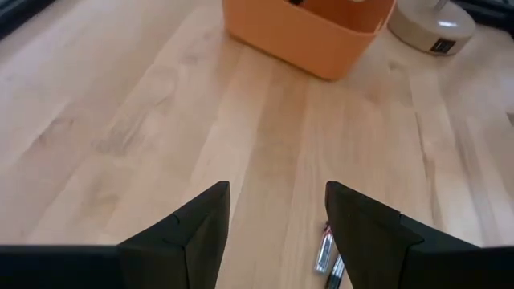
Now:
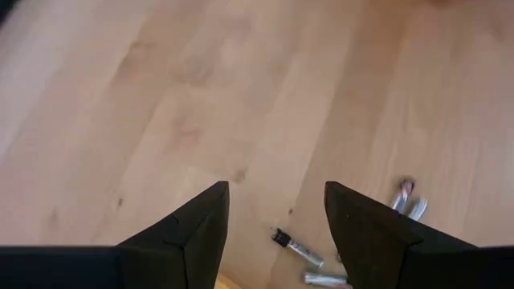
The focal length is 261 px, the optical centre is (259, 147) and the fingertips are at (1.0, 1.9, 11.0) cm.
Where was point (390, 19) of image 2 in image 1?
[292, 94]
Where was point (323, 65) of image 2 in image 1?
[239, 131]
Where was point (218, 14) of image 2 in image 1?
[145, 92]
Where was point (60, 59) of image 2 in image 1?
out of view
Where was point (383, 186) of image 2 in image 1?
[308, 234]
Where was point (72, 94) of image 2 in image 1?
out of view
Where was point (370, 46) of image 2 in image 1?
[279, 114]
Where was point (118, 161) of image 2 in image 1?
[12, 237]
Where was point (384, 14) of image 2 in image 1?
[287, 91]
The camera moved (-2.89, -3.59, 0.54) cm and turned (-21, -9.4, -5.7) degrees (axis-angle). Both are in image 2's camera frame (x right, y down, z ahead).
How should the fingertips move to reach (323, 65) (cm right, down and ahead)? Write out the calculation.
Match in image 1: (239, 131)
Lens distortion: small
Corrected for the turn = (239, 131) rotated by (21, 9.4, 5.7) degrees = (290, 28)
Parallax in y = 28 − 65 = -37 px
Pixels from centre = 28 − 147 = -119 px
Depth = (focal length × move down − pixels from centre × move ahead) / parallax = (261 × (-3.59) − (-119) × 0.54) / (-37) = (-936.99 − (-64.26)) / (-37) = -872.73 / (-37) = 23.6 cm
Right of the camera = (x − centre x) × depth / focal length = (323 − 259) × 23.6 / 261 = 5.8 cm
Down from the camera = (y − centre y) × depth / focal length = (65 − 147) × 23.6 / 261 = -7.4 cm
Offset = (right, down, depth) − fingertips = (5.8, -7.4, 23.6) − (1.0, 1.9, 11.0) = (4.8, -9.3, 12.6) cm
Between the fingers? no
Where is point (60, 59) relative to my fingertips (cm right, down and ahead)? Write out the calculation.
Match in image 1: out of view, so can't triangulate
Depth by eye ≈ 22.1 cm
Right of the camera ≈ -17.1 cm
Down from the camera ≈ -7.6 cm
Offset = (right, down, depth) − fingertips = (-17.1, -7.6, 22.1) − (1.0, 1.9, 11.0) = (-18.1, -9.5, 11.1) cm
Between the fingers? no
